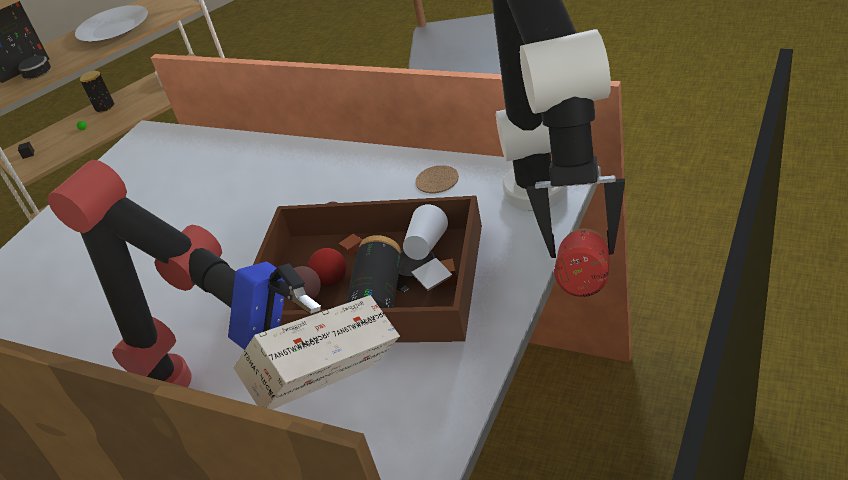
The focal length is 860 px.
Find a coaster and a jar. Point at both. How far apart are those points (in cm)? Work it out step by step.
Coaster: pixel (437, 179), depth ≈ 179.8 cm
Jar: pixel (376, 271), depth ≈ 147.9 cm
Gap across the image ≈ 21.2 cm
Depth gap = 179.8 - 147.9 = 31.9 cm
Total distance = √(gap across the image² + depth gap²) = √(21.2² + 31.9²) = 38.3 cm
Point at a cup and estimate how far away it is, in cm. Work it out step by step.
Location: (424, 231)
Opposite edges: (409, 227), (440, 237)
Apparent size = √((440 - 409)² + (237 - 227)²) = 33 px
Physical size ≈ 5.9 cm
Depth = focal length × physical size / apparent size = 860 × 5.9 / 33 = 153.8 cm
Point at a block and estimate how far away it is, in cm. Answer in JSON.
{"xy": [350, 244], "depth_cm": 165.9}
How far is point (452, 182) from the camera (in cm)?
178.0
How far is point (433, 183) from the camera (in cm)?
179.0
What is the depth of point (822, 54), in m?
3.219
